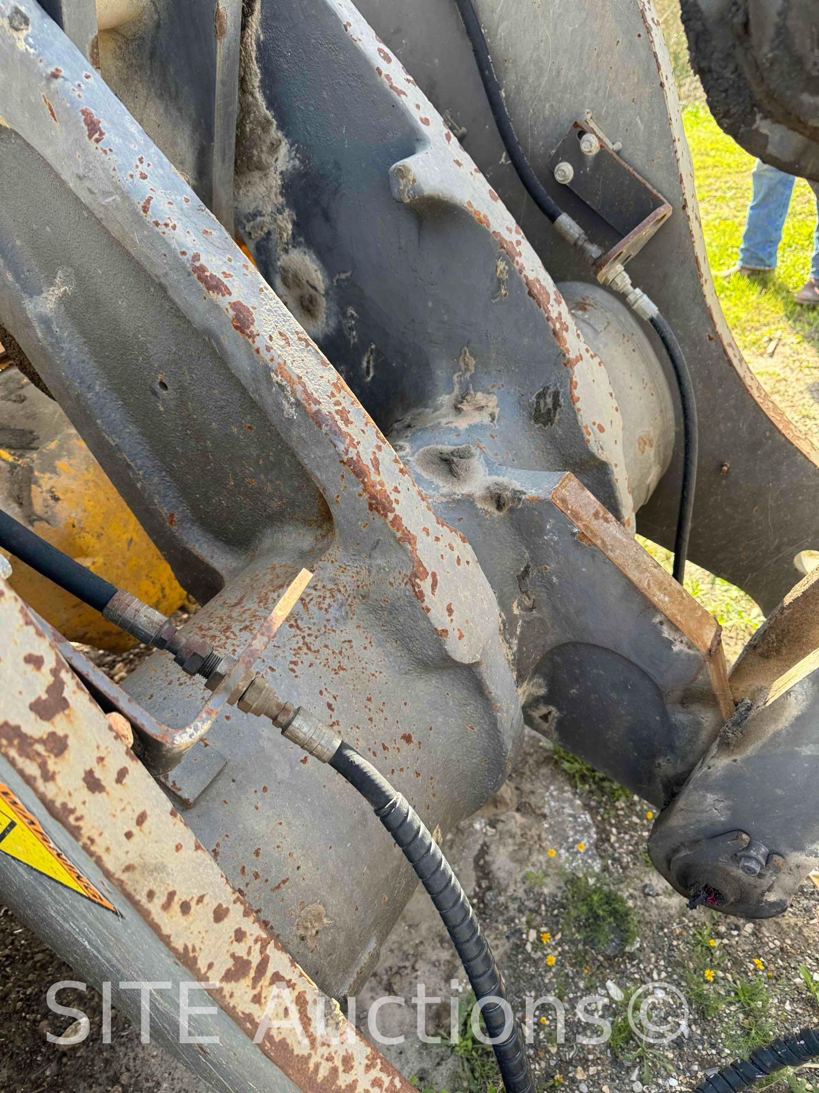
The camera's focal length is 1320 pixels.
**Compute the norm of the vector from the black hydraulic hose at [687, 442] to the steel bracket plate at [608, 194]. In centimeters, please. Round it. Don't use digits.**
Thirty-four centimetres

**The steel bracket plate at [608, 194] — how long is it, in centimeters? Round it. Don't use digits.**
Eighteen centimetres

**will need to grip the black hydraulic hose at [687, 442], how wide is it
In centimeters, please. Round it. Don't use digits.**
Two centimetres

